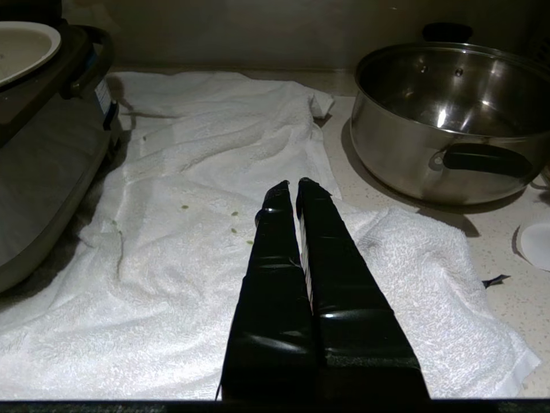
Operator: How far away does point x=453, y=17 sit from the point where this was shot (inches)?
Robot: 22.3 inches
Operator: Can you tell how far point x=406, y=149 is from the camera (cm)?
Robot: 39.6 centimeters
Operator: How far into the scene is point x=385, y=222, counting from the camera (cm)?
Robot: 31.1 centimeters
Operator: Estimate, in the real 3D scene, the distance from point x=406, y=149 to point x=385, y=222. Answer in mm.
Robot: 122 millimeters
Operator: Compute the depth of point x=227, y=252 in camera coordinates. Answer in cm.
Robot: 37.7 centimeters
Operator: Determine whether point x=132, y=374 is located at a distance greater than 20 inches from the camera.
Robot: No
